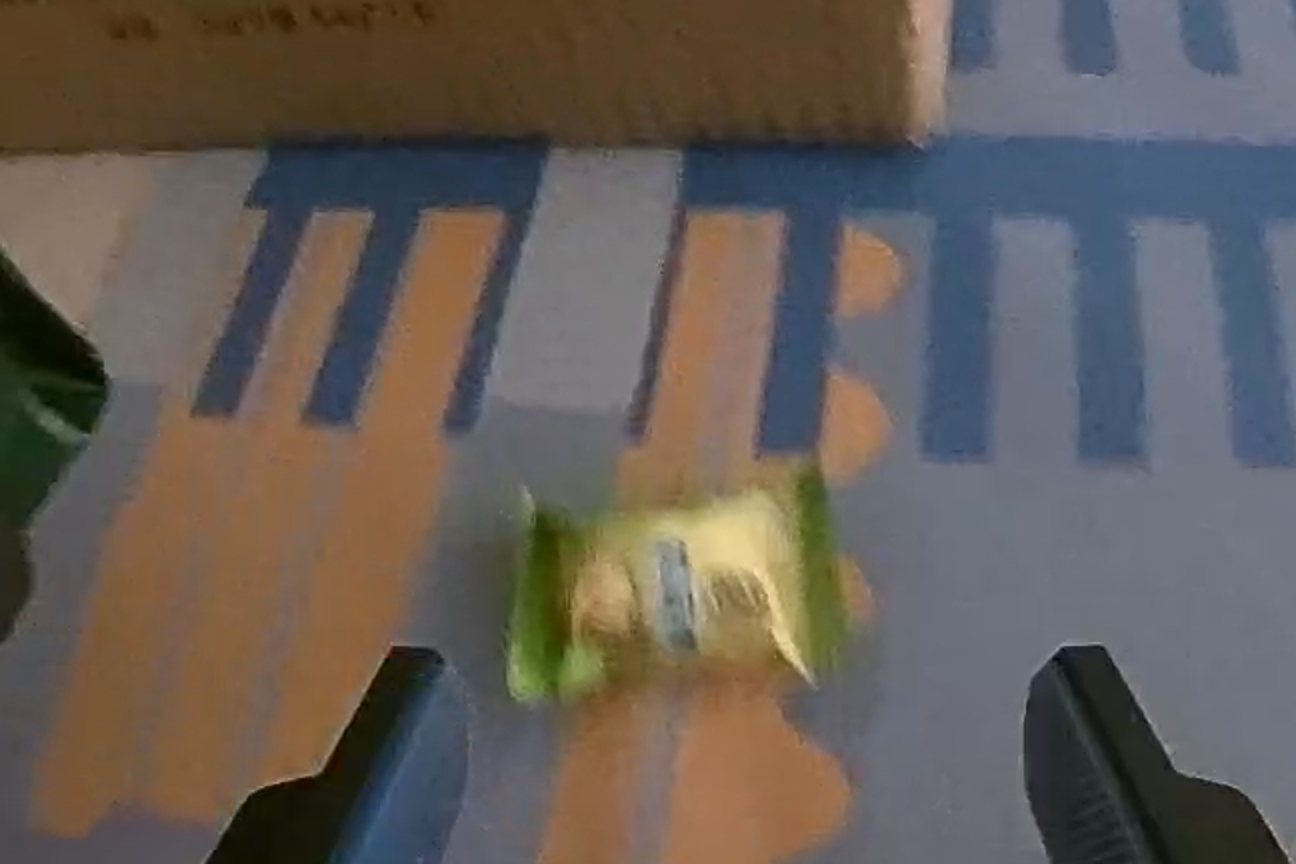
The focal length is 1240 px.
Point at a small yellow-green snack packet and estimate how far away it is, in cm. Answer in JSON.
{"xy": [723, 583], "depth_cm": 15.5}
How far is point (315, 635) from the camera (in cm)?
17.2
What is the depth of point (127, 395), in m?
0.20
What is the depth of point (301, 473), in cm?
18.9
